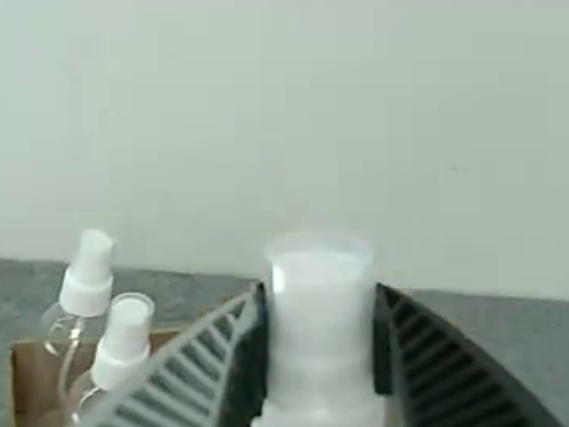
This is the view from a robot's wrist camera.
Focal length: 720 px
Q1. distance camera the spot at (381, 266)
A1. 0.635 m

Q2. Given the spot at (330, 324) and the spot at (56, 293), return the one closer to the camera.
A2. The spot at (330, 324)

Q3. nearer the camera? the spot at (482, 313) or the spot at (268, 99)
A3. The spot at (268, 99)

Q4. How far is the spot at (415, 204) from where the picture was taken?
A4. 0.602 m

